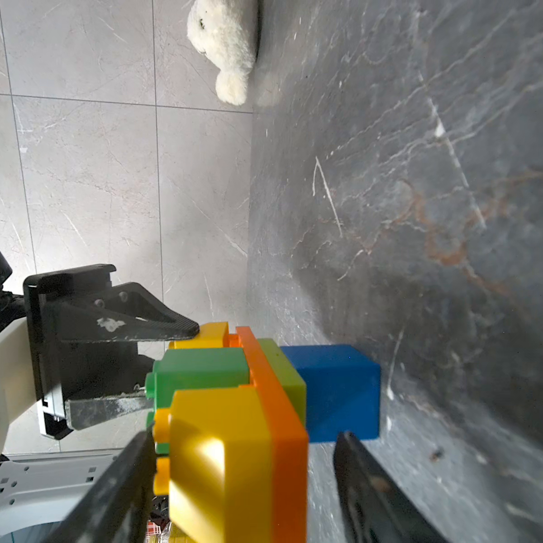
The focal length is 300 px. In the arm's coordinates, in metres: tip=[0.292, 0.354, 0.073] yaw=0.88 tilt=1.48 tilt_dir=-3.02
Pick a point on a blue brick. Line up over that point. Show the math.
Blue brick: at (331, 390)
Where the gripper would land: (436, 442)
Error right in the picture ~ -0.036 m
Error up in the picture ~ 0.013 m
Picture right, in the arm's axes = (cos(yaw), sin(yaw)) = (cos(0.88), sin(0.88)) = (0.637, 0.771)
Picture up, in the arm's axes = (-sin(yaw), cos(yaw)) = (-0.771, 0.637)
Move = error right * picture right + error up * picture up = -0.036 * (0.637, 0.771) + 0.013 * (-0.771, 0.637) = (-0.033, -0.019) m
New position = tip + move = (0.292, 0.354) + (-0.033, -0.019) = (0.259, 0.335) m
Length of the move = sqrt((-0.033)**2 + (-0.019)**2) = 0.038 m
Lined up before moving (within 0.02 m)? 0.038 >= 0.02, so no
